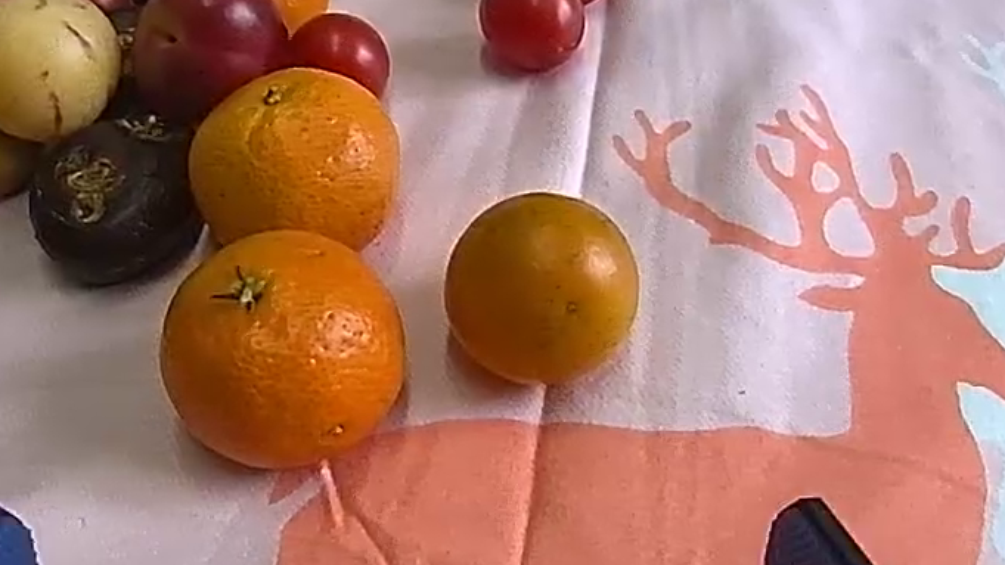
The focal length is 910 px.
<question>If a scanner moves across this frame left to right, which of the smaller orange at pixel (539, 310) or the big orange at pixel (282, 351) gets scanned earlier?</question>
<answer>the big orange</answer>
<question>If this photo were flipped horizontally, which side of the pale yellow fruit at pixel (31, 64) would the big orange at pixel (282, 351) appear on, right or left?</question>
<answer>left</answer>
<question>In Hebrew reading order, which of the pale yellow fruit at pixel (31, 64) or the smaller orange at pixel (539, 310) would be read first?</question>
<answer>the smaller orange</answer>
